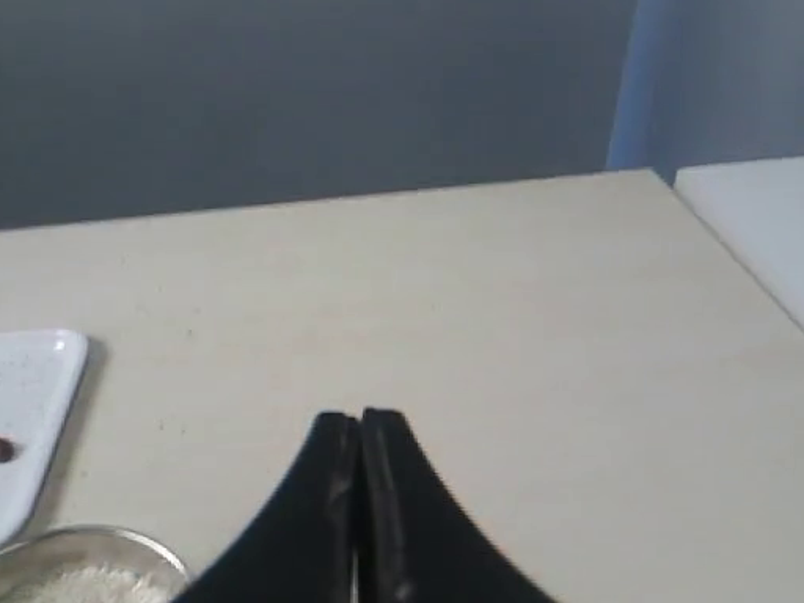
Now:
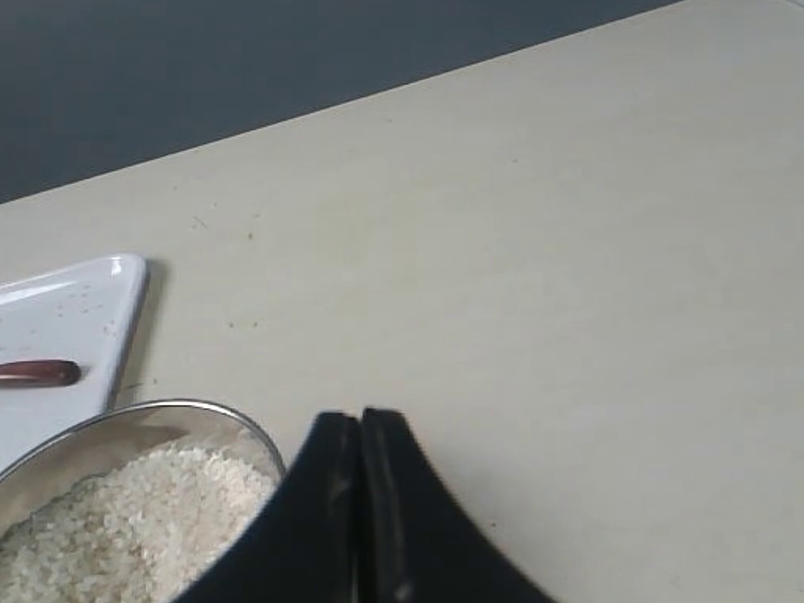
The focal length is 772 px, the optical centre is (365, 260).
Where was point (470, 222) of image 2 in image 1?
[388, 363]
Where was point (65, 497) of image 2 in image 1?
[2, 600]
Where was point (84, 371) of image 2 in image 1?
[17, 450]
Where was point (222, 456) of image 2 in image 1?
[148, 582]
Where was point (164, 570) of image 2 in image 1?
out of view
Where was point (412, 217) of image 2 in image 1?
[338, 346]
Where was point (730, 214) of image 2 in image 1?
[599, 404]
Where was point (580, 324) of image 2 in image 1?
[464, 487]
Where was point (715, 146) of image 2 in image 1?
[598, 334]
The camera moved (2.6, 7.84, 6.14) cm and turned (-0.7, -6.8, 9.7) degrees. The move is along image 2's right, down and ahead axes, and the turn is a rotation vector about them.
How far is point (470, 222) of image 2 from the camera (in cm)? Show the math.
In image 1: (388, 363)
Lens distortion: small
Without the rotation = (388, 363) rotated by (0.7, 6.8, -9.7) degrees = (496, 341)
Disparity in y = 341 - 222 = 119 px
Pixels from centre = 341 - 260 = 81 px
Depth = (focal length × move down - pixels from centre × move ahead) / disparity = (772 × 7.84 - 81 × 6.14) / 119 = (6052.48 - 497.34) / 119 = 5555.14 / 119 = 46.7 cm
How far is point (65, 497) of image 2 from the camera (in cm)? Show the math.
In image 1: (2, 600)
Lens distortion: small
Without the rotation = (2, 600) rotated by (0.7, 6.8, -9.7) degrees = (167, 621)
Disparity in y = 621 - 497 = 124 px
Pixels from centre = 621 - 260 = 361 px
Depth = (focal length × move down - pixels from centre × move ahead) / disparity = (772 × 7.84 - 361 × 6.14) / 124 = (6052.48 - 2216.54) / 124 = 3835.94 / 124 = 30.9 cm
